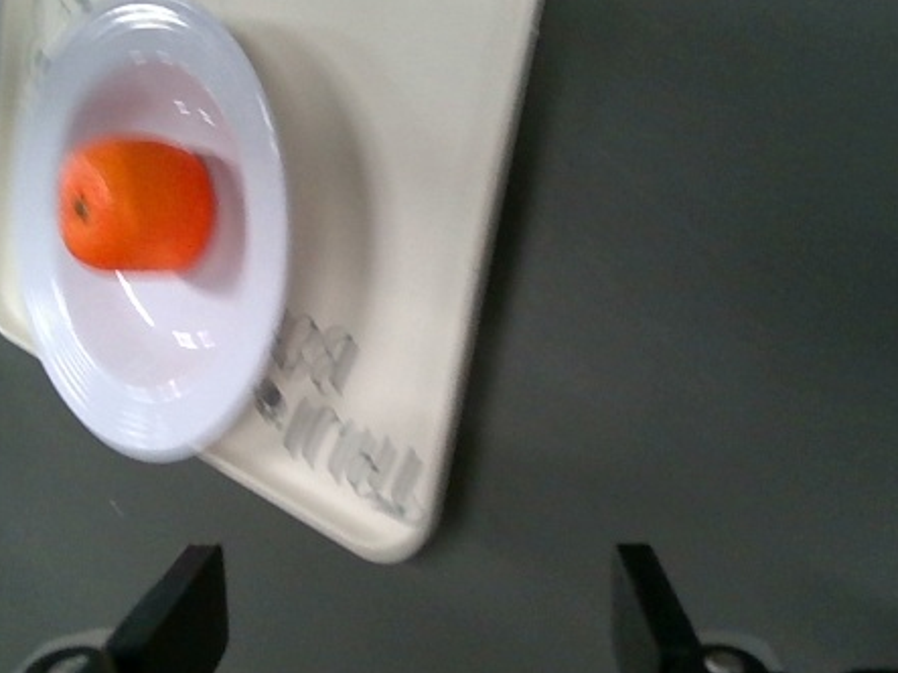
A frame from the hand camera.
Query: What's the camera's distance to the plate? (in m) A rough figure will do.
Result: ~0.36 meters.
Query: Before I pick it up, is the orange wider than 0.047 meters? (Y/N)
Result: Y.
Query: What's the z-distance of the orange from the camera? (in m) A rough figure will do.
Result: ~0.35 meters.
